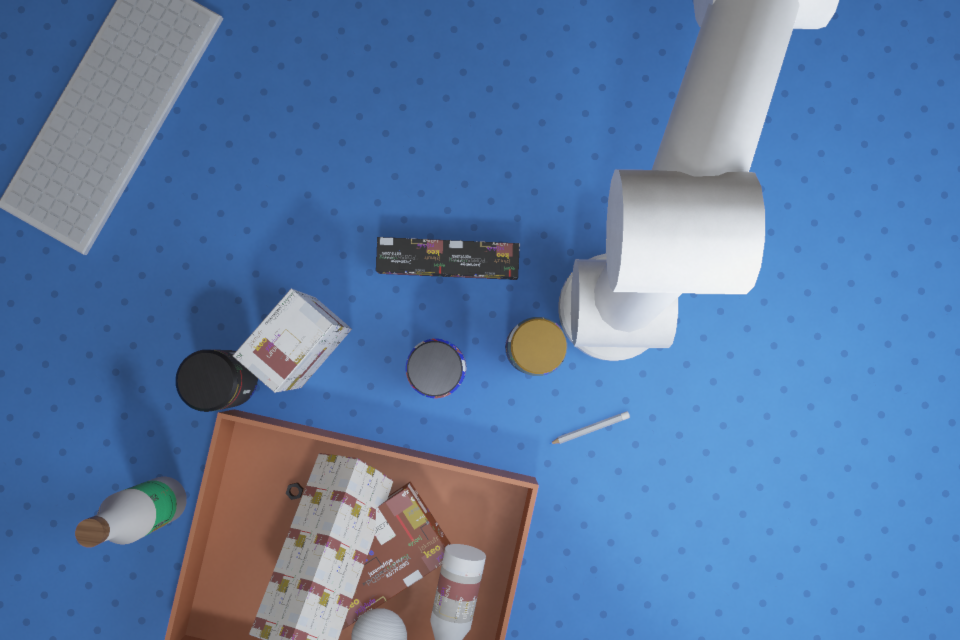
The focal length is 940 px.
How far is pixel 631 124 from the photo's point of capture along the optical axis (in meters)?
1.24

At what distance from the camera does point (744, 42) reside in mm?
812

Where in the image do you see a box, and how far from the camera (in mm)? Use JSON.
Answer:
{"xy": [292, 342], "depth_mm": 1066}

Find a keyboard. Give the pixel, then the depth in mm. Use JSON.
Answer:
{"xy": [108, 117], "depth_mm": 1219}

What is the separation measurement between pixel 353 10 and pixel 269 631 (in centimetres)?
78.4

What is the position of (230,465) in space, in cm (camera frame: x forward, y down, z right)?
(121.5, 18.8, -32.2)

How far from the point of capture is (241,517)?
121.3 centimetres

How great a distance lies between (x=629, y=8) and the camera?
4.075 feet

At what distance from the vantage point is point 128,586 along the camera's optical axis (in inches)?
47.73

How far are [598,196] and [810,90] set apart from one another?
312mm

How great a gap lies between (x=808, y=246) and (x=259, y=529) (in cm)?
80.1

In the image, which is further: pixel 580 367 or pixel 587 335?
pixel 580 367

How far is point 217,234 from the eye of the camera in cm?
123.0

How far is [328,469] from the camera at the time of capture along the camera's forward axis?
3.742 feet

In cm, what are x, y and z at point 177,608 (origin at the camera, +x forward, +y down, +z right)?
(113.9, 34.9, -36.6)

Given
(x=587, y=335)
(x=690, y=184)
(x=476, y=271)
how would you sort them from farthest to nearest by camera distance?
(x=476, y=271), (x=587, y=335), (x=690, y=184)

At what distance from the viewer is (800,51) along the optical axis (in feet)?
4.07

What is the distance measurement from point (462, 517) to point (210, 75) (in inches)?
26.19

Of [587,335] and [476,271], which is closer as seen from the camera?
[587,335]
